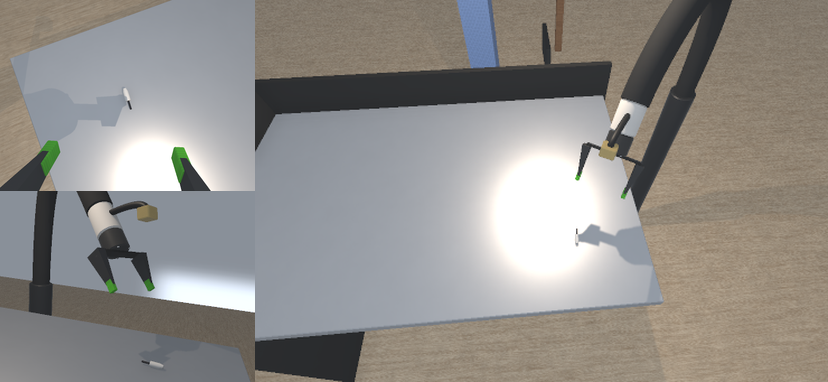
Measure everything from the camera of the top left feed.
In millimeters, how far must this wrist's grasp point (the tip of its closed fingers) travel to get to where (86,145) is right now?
144

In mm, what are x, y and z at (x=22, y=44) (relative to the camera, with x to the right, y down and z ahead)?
(-984, -480, 1294)

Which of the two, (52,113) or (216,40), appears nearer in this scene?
(52,113)

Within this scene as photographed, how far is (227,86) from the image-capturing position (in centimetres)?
30.1

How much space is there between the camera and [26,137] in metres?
1.108

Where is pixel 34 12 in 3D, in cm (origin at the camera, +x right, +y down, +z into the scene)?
(-93.3, -83.7, 138.4)

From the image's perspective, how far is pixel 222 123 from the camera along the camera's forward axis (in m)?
0.281

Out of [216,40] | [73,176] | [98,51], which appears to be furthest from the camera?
[216,40]

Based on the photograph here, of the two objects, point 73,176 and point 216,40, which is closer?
point 73,176

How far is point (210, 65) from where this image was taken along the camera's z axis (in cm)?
31.1

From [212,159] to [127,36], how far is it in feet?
1.007

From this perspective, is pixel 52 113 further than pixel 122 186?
Yes

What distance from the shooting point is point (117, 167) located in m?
0.248

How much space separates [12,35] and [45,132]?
1.548 m

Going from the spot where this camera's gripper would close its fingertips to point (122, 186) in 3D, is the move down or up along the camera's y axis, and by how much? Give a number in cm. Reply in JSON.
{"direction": "down", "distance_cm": 10.8}

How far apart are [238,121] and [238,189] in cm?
12.4

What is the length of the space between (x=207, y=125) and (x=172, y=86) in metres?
0.103

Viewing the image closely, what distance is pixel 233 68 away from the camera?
1.026ft

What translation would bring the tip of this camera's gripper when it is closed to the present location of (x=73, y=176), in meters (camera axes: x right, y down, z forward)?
(-0.082, 0.090, 0.109)

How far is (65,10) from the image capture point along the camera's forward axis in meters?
1.415

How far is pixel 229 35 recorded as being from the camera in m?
0.334

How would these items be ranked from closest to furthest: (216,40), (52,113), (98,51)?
(52,113) < (98,51) < (216,40)

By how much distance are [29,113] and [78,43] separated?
17.2 cm

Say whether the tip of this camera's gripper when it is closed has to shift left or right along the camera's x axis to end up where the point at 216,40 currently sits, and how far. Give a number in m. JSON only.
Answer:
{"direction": "right", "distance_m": 0.224}

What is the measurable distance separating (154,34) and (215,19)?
163mm

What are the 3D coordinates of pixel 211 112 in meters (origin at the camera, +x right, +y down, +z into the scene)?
(0.173, 0.035, 0.285)

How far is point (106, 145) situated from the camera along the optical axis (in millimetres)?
256
